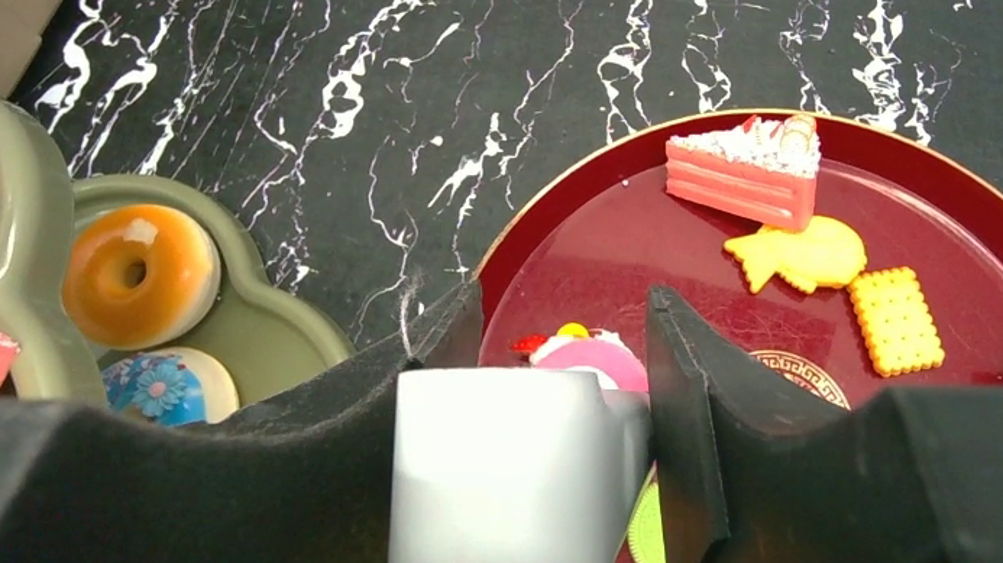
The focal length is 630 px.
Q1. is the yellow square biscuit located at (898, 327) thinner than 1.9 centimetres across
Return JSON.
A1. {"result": false}

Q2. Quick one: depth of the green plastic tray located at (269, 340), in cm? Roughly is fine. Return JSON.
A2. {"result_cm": 30}

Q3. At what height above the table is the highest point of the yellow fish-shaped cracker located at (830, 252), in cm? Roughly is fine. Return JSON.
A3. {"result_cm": 2}

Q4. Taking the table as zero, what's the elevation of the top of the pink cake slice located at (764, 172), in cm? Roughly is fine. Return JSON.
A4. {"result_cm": 5}

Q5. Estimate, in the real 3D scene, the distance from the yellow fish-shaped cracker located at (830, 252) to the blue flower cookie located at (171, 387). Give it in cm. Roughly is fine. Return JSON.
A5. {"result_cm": 30}

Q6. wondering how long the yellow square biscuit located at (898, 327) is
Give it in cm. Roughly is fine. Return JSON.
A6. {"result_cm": 5}

